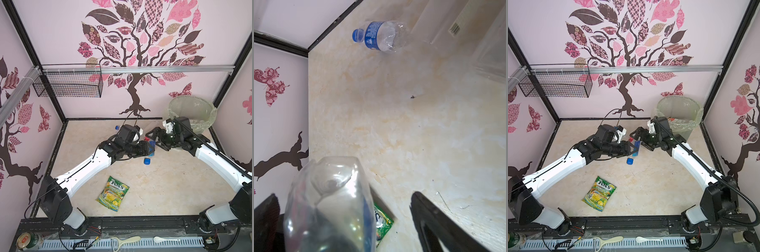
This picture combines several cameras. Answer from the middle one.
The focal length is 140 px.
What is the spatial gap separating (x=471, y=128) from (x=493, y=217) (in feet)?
0.409

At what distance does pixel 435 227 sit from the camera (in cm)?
8.2

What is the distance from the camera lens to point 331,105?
52.2cm

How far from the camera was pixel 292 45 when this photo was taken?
2.016 ft

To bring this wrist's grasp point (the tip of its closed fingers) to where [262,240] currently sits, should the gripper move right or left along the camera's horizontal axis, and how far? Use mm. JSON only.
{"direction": "left", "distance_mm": 40}

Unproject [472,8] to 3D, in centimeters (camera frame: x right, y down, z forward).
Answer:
(14.4, -17.8, 26.5)

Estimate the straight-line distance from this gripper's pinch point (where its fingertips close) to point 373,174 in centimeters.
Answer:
31.7

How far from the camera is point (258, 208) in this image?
0.067m

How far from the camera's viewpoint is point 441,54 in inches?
11.55

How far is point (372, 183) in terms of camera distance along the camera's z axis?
403mm

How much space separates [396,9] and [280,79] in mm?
583

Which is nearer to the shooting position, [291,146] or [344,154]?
[344,154]

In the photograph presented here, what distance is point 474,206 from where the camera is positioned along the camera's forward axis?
0.275m

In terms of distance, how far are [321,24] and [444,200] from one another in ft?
2.180

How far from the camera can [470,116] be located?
0.894 ft

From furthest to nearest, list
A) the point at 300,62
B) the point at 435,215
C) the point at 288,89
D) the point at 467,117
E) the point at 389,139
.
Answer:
the point at 300,62
the point at 288,89
the point at 389,139
the point at 467,117
the point at 435,215

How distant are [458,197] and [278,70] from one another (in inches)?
30.82

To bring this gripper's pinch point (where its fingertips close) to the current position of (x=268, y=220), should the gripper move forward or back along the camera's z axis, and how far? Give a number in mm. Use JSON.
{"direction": "back", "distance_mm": 23}

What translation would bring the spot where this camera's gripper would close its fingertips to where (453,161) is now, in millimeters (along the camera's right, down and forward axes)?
(147, 11, 196)

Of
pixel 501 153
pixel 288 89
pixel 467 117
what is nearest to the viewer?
pixel 501 153

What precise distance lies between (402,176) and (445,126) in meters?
0.137

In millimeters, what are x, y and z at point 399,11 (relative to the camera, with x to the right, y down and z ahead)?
(42, -251, 340)

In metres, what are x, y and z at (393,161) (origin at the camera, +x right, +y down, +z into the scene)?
(0.027, 0.078, 0.361)

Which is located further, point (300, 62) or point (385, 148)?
point (300, 62)

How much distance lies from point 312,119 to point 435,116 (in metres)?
0.524

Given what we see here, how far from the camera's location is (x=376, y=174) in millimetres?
393
